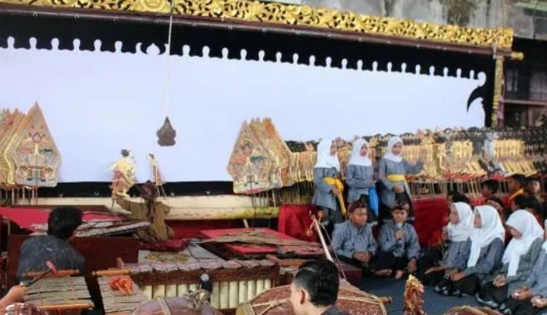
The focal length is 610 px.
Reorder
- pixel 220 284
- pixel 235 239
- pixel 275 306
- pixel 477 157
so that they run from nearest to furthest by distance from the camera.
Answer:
pixel 275 306 → pixel 220 284 → pixel 235 239 → pixel 477 157

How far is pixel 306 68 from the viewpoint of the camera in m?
8.68

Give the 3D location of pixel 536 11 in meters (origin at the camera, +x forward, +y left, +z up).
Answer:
(10.60, -4.62, 2.56)

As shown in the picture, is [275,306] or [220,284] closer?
[275,306]

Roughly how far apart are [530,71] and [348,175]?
553 centimetres

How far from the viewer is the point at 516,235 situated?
625 centimetres

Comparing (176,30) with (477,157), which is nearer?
(176,30)

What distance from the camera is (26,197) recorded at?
7162 mm

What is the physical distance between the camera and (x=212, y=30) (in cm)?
803

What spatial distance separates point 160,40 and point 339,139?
284 cm

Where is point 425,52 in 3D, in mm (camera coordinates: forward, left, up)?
(9402, -2359, 1631)

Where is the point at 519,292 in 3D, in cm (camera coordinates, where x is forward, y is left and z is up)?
(567, -235, -128)

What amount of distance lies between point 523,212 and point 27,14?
5978 mm

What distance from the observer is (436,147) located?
924cm

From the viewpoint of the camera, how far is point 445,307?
239 inches

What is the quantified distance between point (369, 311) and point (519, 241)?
3.02 metres

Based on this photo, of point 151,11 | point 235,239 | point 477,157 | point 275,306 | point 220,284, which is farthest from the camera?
point 477,157

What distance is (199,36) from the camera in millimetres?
8006

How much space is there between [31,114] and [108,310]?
14.8 ft

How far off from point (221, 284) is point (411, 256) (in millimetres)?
3364

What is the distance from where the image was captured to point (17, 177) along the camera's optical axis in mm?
7027

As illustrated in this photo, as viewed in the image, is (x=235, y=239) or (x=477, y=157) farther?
(x=477, y=157)

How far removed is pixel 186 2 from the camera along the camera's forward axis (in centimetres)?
769
